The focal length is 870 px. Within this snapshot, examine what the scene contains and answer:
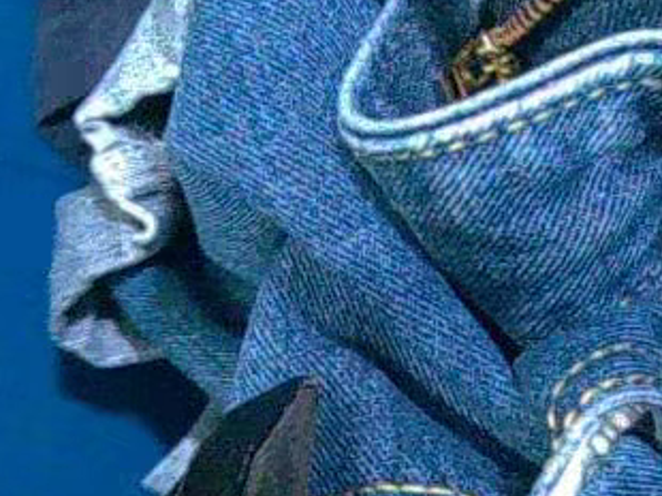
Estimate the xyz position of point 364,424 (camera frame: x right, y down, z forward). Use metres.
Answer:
(0.004, 0.022, 0.109)

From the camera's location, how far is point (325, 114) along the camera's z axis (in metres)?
0.117

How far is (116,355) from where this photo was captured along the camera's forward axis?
18.9 centimetres

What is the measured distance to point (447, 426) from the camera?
110 millimetres

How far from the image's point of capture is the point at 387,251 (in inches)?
4.50

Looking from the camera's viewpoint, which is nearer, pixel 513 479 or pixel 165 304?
pixel 513 479

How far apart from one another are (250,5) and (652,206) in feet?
0.219

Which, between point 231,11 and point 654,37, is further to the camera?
point 231,11

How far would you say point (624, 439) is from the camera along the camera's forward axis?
0.101 m

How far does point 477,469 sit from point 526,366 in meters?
0.016

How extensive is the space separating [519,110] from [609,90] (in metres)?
0.012

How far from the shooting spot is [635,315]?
11.0cm

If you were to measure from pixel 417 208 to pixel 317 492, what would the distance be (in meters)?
0.040

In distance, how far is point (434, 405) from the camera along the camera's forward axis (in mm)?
110

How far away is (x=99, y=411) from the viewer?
168 mm

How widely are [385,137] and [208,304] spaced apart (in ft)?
0.176

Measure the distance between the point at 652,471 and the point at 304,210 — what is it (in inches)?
2.15

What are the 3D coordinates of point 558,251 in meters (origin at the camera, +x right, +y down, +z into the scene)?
(0.031, 0.000, 0.116)

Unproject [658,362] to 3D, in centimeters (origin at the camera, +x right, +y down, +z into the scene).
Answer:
(4.2, 1.5, 10.6)

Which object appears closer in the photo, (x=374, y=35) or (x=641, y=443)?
(x=641, y=443)

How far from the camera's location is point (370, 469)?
0.106 metres
